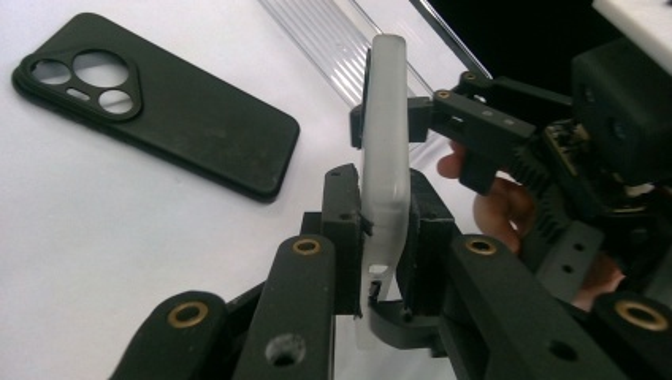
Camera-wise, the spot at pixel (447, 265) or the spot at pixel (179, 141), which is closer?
the spot at pixel (447, 265)
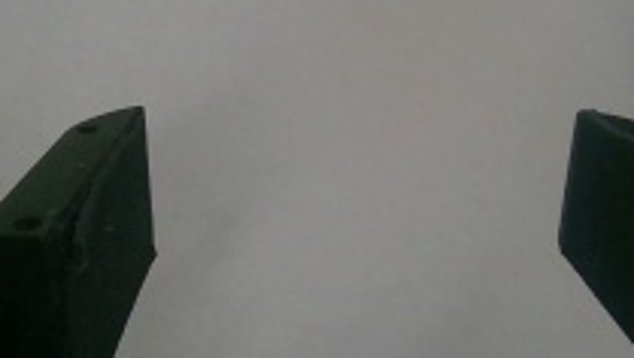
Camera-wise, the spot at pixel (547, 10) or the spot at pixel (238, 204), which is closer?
the spot at pixel (238, 204)
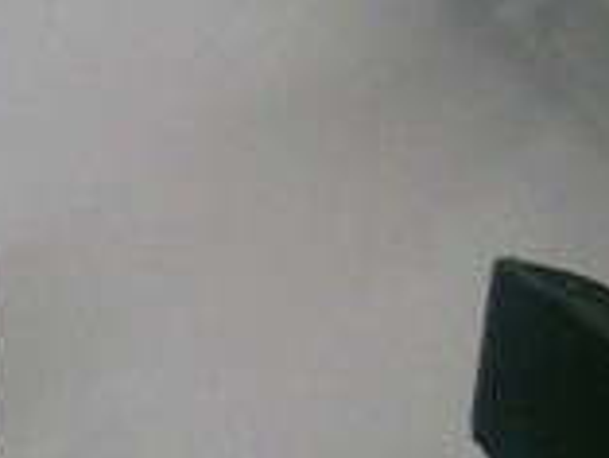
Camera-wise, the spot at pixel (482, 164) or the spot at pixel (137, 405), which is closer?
the spot at pixel (137, 405)
